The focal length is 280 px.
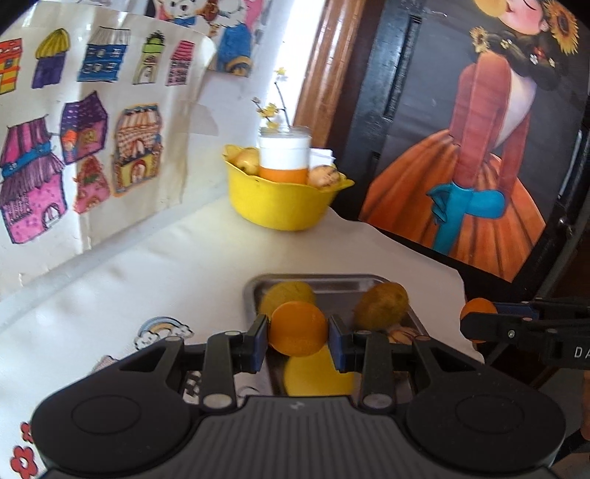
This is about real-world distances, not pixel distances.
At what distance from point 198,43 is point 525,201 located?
89.9 cm

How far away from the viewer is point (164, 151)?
0.312 meters

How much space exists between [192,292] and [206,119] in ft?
0.871

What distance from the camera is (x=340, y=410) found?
0.184 feet

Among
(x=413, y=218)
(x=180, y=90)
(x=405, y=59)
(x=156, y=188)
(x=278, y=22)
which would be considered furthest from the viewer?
(x=413, y=218)

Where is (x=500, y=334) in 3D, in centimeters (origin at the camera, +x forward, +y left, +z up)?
(13.4, -13.1, -5.1)

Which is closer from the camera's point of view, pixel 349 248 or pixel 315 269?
pixel 315 269

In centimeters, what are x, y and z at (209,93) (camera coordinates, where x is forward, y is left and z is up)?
(34.5, 13.1, 24.4)

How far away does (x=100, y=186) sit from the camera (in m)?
0.234

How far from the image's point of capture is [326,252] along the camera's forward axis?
1.412 feet

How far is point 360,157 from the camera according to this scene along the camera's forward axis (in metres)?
0.708

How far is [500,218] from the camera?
656mm

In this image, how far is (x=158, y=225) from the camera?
365 mm

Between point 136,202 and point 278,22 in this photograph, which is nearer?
point 136,202

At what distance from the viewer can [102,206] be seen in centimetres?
24.7

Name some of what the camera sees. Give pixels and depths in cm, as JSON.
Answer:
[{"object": "metal tray", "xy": [334, 286], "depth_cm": 35.0}]

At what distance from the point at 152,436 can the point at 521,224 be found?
0.955m

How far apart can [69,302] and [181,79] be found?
11.81 inches
